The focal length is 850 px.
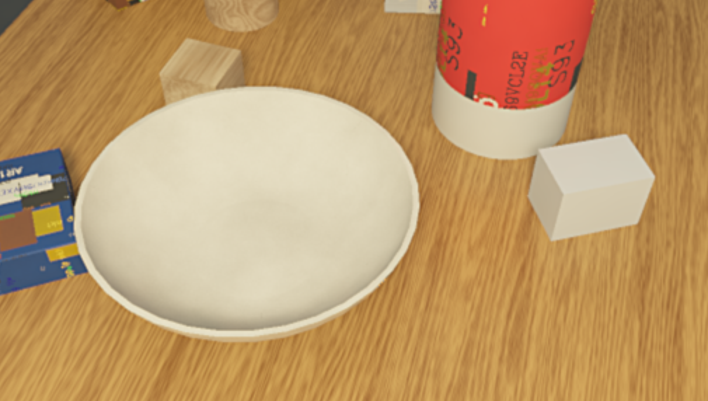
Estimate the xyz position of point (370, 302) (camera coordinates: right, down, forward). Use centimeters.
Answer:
(0.9, 5.4, 44.8)

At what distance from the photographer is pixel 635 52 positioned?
23.48 inches

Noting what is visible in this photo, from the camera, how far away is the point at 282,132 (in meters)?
0.503

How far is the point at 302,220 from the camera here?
1.581 feet

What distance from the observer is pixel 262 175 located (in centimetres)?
50.1

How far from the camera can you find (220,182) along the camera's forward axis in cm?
49.7

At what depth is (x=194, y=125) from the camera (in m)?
0.494

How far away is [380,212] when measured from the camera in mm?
464

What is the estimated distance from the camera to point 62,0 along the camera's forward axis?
63.1 cm

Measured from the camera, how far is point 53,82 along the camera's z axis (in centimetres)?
56.9
